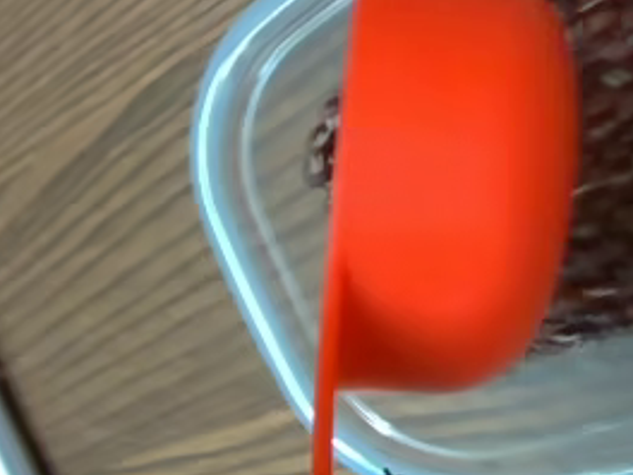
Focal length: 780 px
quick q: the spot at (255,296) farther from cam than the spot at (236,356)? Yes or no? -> no
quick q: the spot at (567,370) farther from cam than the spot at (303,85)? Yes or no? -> yes
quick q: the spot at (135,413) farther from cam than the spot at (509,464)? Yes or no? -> yes
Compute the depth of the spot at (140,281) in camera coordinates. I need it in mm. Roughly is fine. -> approximately 282 millimetres
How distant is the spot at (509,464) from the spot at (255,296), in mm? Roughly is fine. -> approximately 64 millimetres
